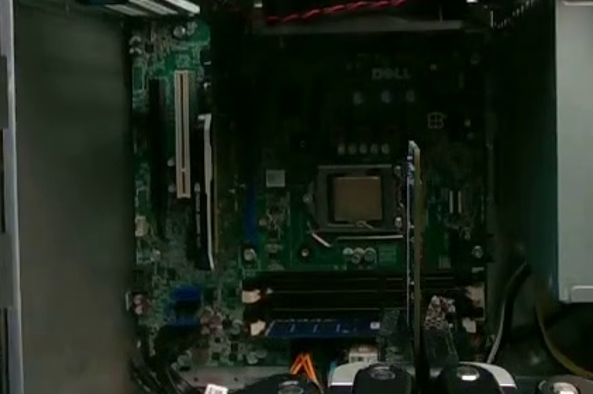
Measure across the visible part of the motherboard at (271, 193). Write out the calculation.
Actual span ≈ 24.2 cm
Edges: (135, 193), (486, 193)
Apparent span = 486 - 135 = 351 px
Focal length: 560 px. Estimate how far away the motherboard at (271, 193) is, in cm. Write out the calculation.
Distance = focal length × actual span / apparent span = 560 × 24.2 / 351 = 38.6 cm
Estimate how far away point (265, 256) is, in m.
0.385
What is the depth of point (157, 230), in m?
0.382
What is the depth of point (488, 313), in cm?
38.3
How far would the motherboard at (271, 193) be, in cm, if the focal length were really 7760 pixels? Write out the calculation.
Distance = focal length × actual span / apparent span = 7760 × 24.2 / 351 = 535.0 cm
